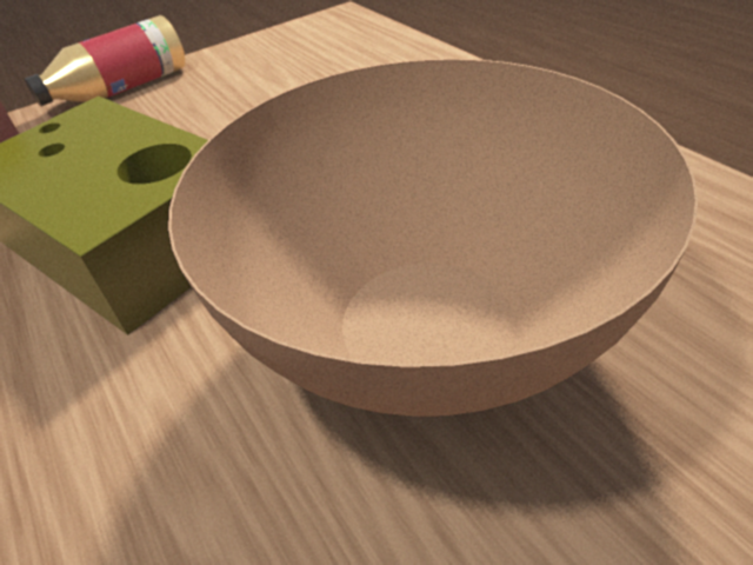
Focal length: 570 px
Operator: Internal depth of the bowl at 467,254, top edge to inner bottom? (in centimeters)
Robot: 11
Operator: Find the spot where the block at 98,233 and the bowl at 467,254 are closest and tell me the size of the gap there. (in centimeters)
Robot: 5
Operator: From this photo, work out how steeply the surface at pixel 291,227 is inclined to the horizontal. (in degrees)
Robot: 53
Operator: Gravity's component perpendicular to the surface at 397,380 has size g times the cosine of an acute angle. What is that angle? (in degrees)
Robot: 85
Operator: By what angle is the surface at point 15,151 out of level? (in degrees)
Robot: 0
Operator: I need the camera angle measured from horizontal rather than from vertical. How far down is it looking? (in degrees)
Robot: 44
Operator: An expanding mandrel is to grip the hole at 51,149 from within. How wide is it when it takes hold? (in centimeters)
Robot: 2
